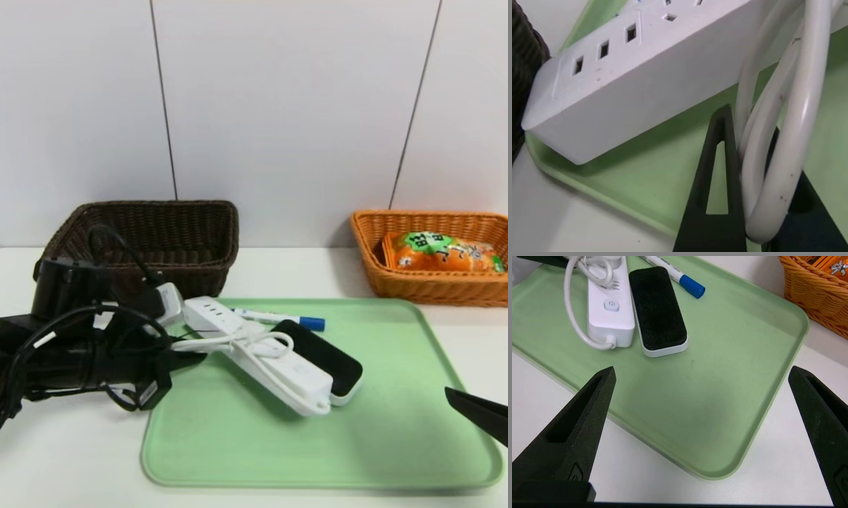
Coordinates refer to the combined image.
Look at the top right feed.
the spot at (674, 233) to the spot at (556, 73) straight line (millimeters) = 87
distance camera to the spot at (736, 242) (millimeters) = 71
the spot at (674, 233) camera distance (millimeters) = 133
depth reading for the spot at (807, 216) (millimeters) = 77
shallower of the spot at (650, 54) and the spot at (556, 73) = spot at (650, 54)
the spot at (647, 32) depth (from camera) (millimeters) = 123
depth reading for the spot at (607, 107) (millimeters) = 129
